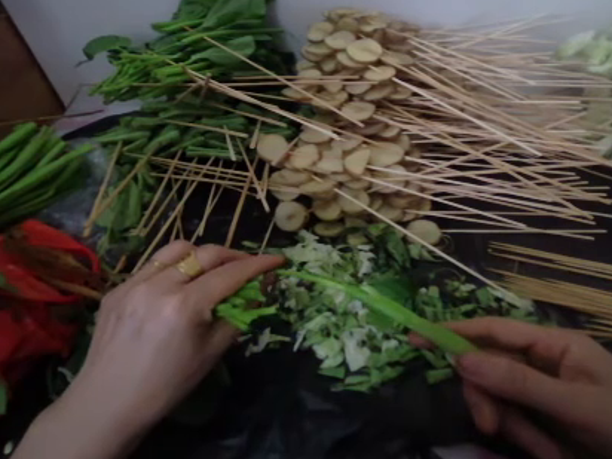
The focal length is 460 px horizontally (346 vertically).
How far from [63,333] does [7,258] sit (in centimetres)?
9.3

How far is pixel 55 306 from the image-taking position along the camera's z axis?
0.379 m

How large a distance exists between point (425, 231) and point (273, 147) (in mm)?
171

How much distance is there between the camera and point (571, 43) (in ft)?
1.393

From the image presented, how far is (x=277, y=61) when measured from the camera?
1.737 ft

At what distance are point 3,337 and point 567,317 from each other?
1.293 ft

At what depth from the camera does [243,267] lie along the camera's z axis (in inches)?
11.23

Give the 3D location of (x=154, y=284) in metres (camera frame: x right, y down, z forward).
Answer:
(-0.078, 0.035, 0.260)

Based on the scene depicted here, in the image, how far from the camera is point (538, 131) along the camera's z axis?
36.9 cm

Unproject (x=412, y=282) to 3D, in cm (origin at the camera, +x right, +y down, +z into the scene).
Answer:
(8.5, 5.2, 38.9)

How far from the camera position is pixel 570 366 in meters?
0.250

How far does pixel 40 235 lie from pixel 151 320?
230mm

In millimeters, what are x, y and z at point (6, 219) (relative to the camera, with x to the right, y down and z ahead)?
(-271, -15, 442)

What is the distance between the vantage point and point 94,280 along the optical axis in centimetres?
38.6

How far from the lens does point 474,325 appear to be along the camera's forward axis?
0.271m

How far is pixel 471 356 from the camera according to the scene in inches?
9.99

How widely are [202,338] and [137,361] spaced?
0.032 metres
